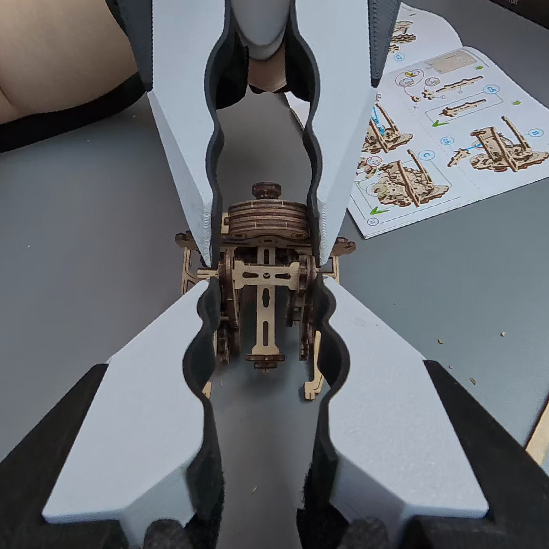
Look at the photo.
(1) please estimate depth for the instruction sheet seen at (478, 144)
(a) 41.8 inches
(b) 16.1 inches
(c) 10.0 inches
(d) 25.9 inches
Solution: c
(2) What depth does the camera see the surface at (363, 263) at?
(a) 8.4 inches
(b) 15.1 inches
(c) 27.3 inches
Solution: a
(3) How much distance separates the camera from the surface at (483, 204)?
(a) 4.0 inches
(b) 8.7 inches
Solution: b
(4) Straight-line distance, the instruction sheet seen at (478, 144) to the surface at (483, 204)?
(a) 2.1 inches
(b) 1.0 inches
Solution: a
(5) what's the gap in depth from the surface at (512, 527) to the surface at (195, 150)
(a) 16.4 inches
(b) 9.7 inches
(c) 5.8 inches
(d) 3.4 inches
Solution: d
